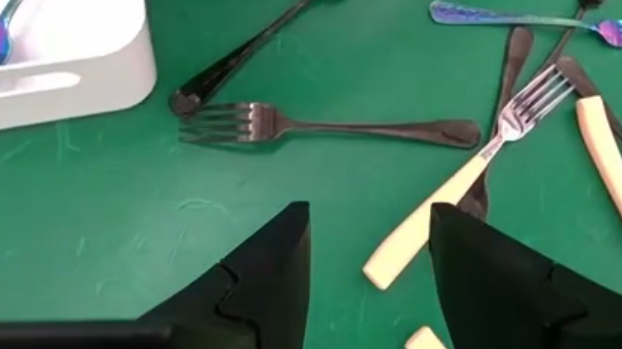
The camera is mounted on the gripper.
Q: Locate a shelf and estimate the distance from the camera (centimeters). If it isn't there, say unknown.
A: unknown
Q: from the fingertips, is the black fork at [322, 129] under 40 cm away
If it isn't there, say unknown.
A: Yes
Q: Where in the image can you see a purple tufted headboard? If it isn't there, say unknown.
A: unknown
